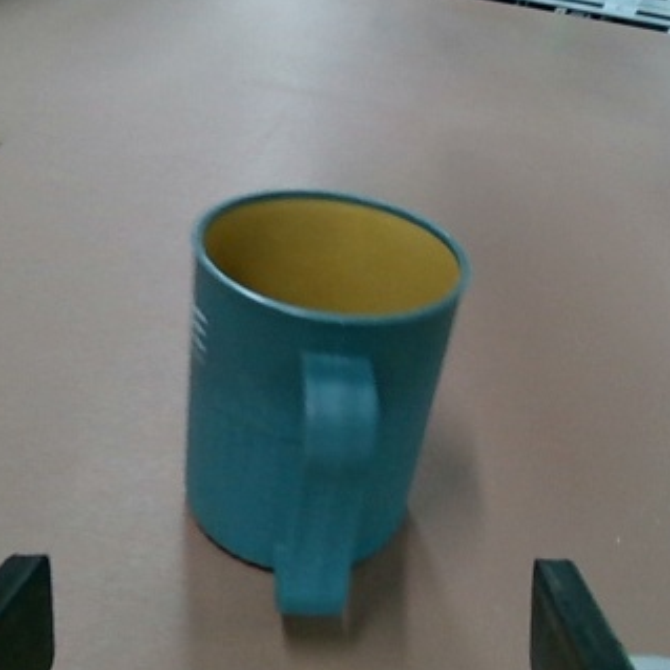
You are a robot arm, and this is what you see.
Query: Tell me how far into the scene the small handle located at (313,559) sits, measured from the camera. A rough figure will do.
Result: 21 cm.
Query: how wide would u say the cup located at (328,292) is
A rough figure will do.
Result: 7 cm.
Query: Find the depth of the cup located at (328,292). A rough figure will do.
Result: 28 cm.
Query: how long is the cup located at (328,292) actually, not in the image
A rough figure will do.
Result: 13 cm.
